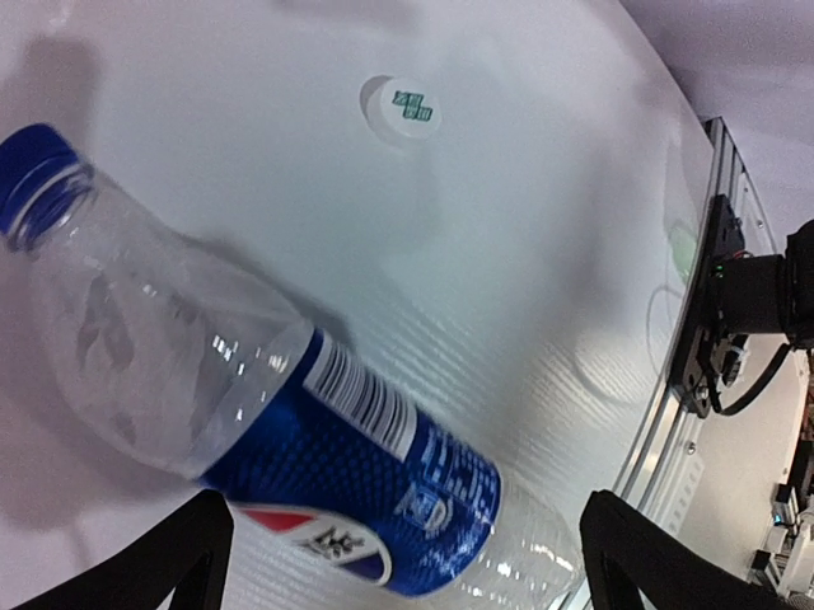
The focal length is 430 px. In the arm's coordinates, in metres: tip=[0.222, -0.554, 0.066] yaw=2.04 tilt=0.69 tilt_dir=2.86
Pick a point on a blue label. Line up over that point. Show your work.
Blue label: at (368, 496)
Going straight down, the gripper lands at: (392, 512)
Error right in the image ≈ -0.006 m
Error up in the image ≈ 0.005 m
Image right, in the arm's axes = (cos(yaw), sin(yaw)) = (cos(2.04), sin(2.04)) = (-0.452, 0.892)
Image up, in the arm's axes = (-sin(yaw), cos(yaw)) = (-0.892, -0.452)
Move = error right · image right + error up · image up = -0.006 · (-0.452, 0.892) + 0.005 · (-0.892, -0.452) = (-0.002, -0.008) m
Goal = tip + move = (0.222, -0.554) + (-0.002, -0.008) = (0.220, -0.562) m
Distance to move = √((-0.002)² + (-0.008)²) = 0.008 m
Lined up before the move (within 0.02 m)? 0.008 < 0.02, so yes
